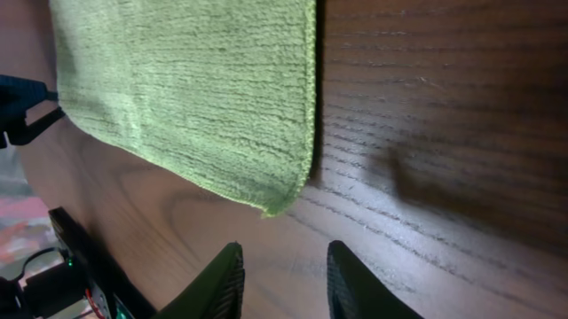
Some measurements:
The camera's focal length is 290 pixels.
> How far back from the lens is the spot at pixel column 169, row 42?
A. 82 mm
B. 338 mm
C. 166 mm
C
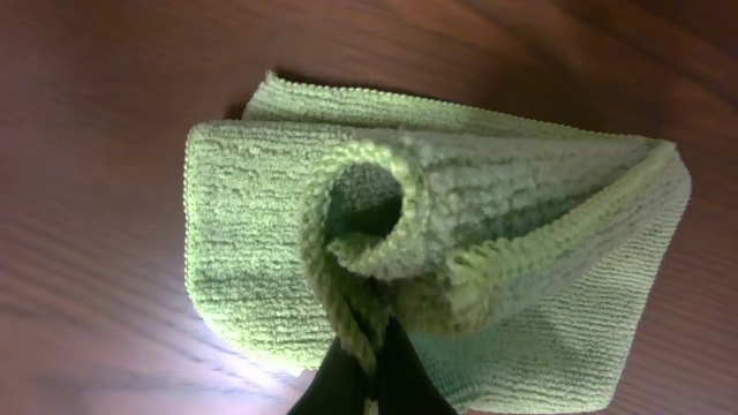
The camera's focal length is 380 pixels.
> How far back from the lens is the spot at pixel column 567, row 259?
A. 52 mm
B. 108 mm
B
